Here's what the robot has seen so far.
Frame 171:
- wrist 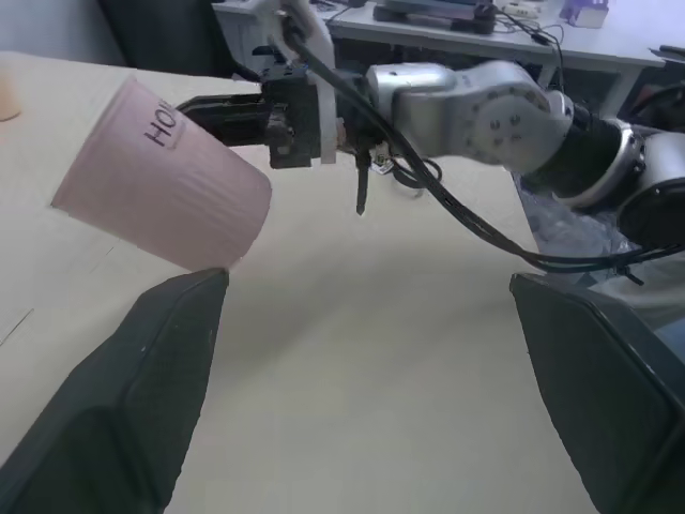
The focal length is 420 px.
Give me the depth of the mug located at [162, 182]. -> around 21.6 cm
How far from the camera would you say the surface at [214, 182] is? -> around 23.2 cm
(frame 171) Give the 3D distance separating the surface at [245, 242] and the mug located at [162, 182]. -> around 5.7 cm
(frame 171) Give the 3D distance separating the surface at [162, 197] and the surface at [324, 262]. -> around 17.6 cm
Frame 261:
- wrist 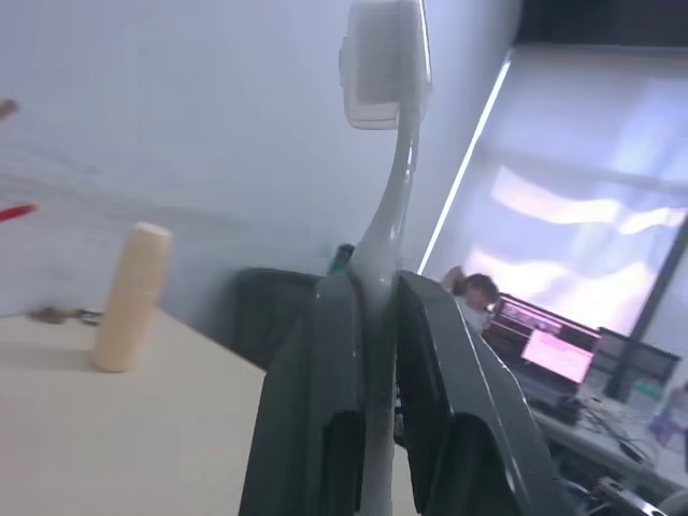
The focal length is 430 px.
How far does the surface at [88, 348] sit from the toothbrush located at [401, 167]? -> around 57.4 cm
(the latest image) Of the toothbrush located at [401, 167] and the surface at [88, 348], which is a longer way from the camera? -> the surface at [88, 348]
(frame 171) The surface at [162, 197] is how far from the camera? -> around 21.9 cm
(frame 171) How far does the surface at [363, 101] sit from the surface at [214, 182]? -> around 10.2 cm
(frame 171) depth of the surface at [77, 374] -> around 6.1 cm
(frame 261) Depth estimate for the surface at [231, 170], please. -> around 88.1 cm
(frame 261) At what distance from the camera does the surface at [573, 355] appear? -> around 144.7 cm
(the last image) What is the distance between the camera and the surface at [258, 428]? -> around 6.4 cm
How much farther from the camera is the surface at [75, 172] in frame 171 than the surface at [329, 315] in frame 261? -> 12.2 cm
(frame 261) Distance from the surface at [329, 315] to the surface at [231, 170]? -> around 86.1 cm
